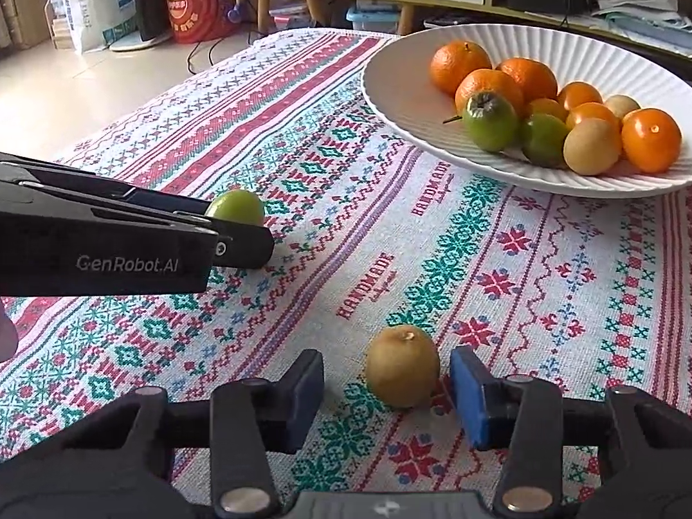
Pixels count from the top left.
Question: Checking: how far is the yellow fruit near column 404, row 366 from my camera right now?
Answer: 11.1cm

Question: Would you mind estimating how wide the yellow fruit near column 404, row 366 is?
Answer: 1.8cm

